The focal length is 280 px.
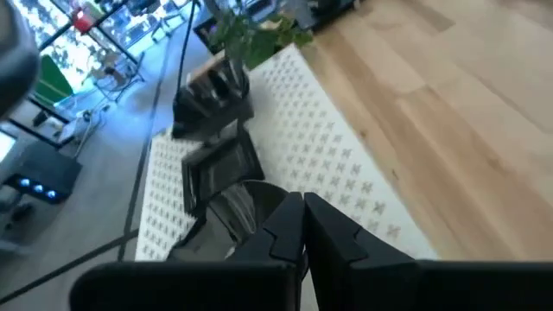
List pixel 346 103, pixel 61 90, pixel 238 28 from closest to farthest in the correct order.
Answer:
pixel 346 103, pixel 238 28, pixel 61 90

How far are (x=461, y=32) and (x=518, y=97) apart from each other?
0.141 metres

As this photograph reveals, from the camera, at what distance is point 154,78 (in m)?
3.616

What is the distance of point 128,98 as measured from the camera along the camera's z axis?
12.012ft

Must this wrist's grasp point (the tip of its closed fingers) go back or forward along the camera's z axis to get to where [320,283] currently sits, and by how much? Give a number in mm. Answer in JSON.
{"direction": "back", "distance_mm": 28}

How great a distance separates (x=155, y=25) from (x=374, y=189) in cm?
468.7

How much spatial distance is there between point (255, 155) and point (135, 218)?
83.48 inches

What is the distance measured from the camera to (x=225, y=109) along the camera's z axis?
0.838 ft

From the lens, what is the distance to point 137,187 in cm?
225.3

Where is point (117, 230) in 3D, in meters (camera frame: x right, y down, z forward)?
(-1.194, 0.531, 2.057)

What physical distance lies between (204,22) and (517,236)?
2.499 meters

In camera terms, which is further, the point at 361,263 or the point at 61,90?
the point at 61,90

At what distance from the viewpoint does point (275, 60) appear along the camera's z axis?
1.059 feet

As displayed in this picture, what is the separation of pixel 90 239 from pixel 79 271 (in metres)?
0.261

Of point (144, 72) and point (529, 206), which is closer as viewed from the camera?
point (529, 206)

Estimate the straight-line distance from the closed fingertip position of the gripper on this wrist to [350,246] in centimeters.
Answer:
4.5

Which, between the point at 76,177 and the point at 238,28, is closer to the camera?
the point at 238,28

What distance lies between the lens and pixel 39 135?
333.9cm

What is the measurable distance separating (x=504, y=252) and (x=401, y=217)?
151mm

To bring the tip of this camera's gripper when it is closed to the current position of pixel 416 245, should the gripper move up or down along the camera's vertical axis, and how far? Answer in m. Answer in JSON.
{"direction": "down", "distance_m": 0.025}

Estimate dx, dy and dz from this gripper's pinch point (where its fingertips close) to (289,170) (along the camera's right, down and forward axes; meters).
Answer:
(-0.002, -0.010, 0.105)

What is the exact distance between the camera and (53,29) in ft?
11.458

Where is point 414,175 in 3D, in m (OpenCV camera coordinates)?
(0.149, 0.019, 0.306)

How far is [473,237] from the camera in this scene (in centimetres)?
24.7

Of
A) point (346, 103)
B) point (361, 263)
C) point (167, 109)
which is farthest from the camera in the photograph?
point (167, 109)

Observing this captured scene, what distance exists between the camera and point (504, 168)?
0.266 m

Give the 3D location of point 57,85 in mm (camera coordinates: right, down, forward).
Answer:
(-2894, -951, 3627)
